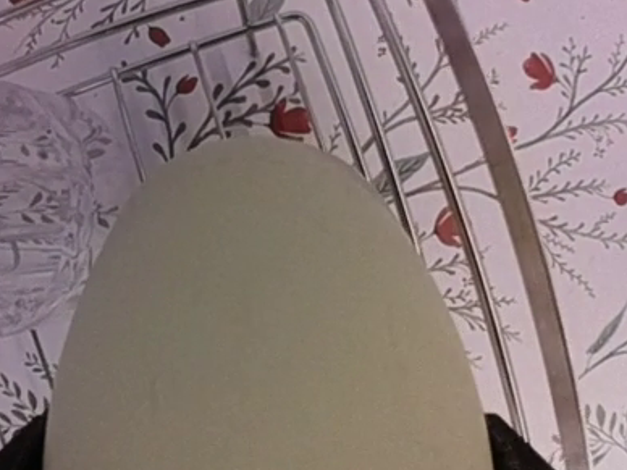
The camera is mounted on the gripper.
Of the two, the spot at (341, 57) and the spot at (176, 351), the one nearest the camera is the spot at (176, 351).
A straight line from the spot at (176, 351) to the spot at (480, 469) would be two inches long.
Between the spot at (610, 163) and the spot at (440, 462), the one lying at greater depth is the spot at (610, 163).
